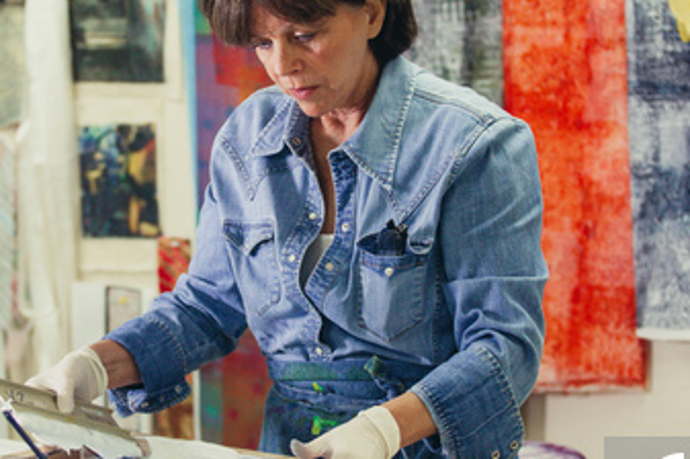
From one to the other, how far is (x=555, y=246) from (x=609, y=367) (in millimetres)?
285

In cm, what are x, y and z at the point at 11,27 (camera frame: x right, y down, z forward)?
(-88, -53, 381)

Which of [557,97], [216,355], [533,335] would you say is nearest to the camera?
[533,335]

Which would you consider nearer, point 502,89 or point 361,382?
point 361,382

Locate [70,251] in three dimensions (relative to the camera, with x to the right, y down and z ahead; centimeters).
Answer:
(-71, 6, 379)

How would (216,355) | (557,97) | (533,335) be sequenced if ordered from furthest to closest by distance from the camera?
(557,97) → (216,355) → (533,335)

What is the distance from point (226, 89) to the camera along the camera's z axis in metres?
3.52

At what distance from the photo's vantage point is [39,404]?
5.88 ft

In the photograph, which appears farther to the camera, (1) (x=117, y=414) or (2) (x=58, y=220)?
(2) (x=58, y=220)

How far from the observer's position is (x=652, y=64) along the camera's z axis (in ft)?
10.3

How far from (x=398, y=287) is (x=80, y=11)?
1991 millimetres

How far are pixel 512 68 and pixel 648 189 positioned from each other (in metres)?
0.40

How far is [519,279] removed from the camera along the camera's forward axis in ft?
6.44

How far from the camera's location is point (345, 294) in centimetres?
204

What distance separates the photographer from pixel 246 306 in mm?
2177

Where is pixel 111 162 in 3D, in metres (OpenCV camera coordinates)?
(-0.60, -0.17, 3.73)

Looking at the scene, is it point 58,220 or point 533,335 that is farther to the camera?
point 58,220

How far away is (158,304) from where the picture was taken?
2.29m

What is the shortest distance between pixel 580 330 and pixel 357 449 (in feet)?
4.95

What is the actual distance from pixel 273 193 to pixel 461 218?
0.31 m

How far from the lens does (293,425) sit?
2153mm

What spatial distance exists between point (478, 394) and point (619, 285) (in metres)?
1.38

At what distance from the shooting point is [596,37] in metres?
3.20
